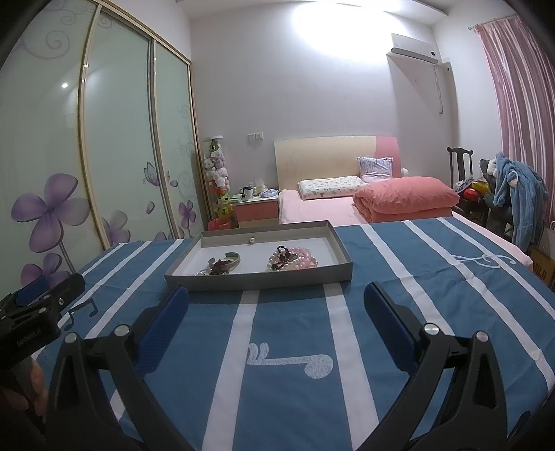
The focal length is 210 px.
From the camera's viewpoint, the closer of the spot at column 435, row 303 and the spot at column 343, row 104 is the spot at column 435, row 303.
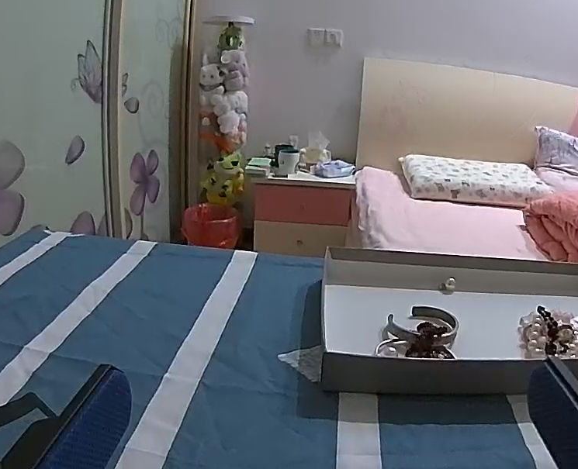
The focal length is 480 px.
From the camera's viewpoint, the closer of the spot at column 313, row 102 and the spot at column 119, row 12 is the spot at column 119, row 12.
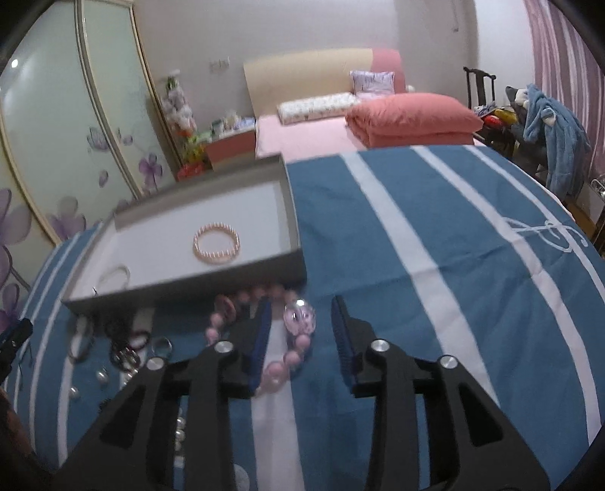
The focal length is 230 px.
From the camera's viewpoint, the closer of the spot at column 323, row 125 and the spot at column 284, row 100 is the spot at column 323, row 125.
